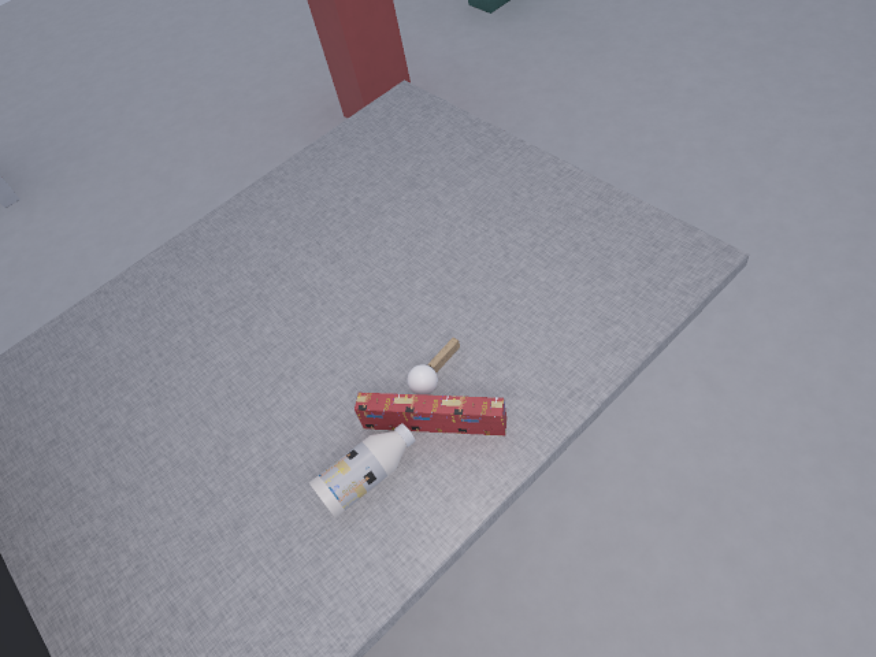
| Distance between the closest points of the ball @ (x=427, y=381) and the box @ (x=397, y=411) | 2.1 cm |
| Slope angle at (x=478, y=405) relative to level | 0 degrees |
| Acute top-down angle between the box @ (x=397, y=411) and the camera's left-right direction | 8 degrees |
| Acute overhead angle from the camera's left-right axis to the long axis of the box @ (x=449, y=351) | 50 degrees |
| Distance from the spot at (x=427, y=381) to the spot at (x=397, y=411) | 6.8 cm |
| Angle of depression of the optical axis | 52 degrees |
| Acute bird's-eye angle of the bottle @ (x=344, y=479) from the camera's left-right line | 39 degrees |
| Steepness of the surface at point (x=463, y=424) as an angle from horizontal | 90 degrees |
